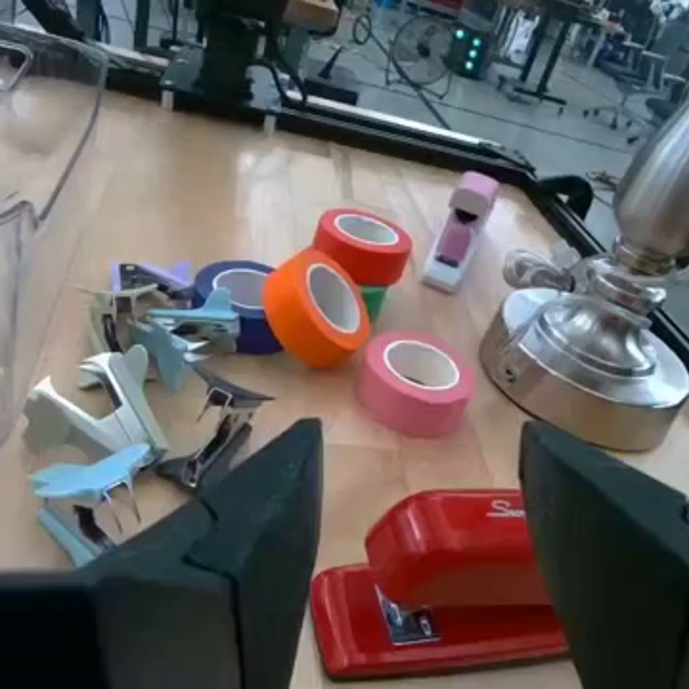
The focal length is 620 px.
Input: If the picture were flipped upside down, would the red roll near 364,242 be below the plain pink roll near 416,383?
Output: yes
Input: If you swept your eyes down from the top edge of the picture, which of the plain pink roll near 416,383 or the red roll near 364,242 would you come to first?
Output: the red roll
